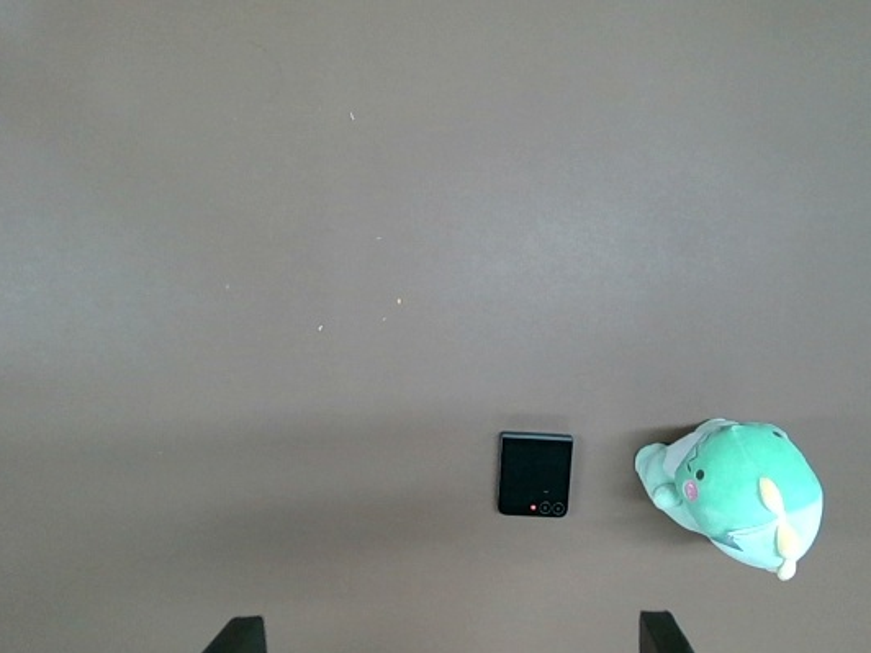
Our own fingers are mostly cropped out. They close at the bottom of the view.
Is the plush toy positioned to the left or right of the gripper in this frame? Answer in JSON. -> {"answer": "right"}
What is the forward (approach-axis) distance from the jaw tips to the plush toy (mm)? Answer in JSON. -> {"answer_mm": 296}
